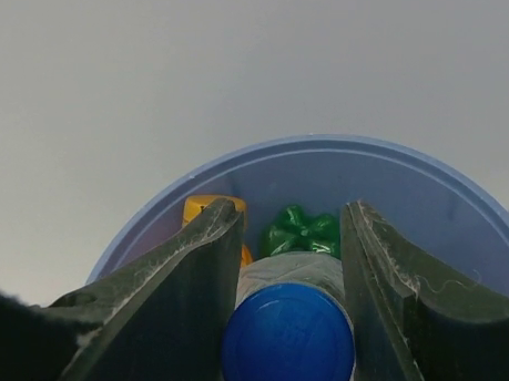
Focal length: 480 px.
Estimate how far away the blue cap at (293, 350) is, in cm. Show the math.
Physical size: about 2.7 cm
Opposite edges: (222, 350), (354, 350)
Size in pixels = 354 - 222 = 132 px
Distance from the camera = focal length * physical size / size in pixels = 480 * 2.7 / 132 = 9.8 cm
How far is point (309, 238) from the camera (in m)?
0.335
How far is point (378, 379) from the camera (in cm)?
8.5
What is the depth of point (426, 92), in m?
0.431
